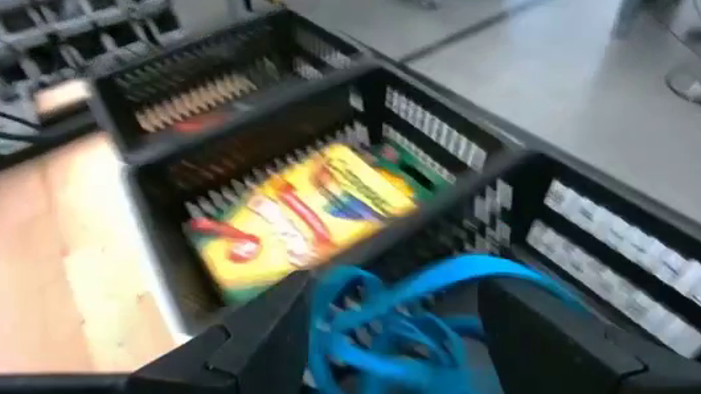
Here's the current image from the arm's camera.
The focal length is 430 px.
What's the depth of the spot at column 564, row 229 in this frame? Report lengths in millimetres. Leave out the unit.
185
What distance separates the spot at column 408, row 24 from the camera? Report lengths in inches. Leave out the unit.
104.7
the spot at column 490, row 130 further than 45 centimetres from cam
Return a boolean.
False
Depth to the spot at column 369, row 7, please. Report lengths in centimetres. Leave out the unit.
289.6
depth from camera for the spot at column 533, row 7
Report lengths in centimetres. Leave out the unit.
264.1
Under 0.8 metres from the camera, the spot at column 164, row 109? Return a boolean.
True
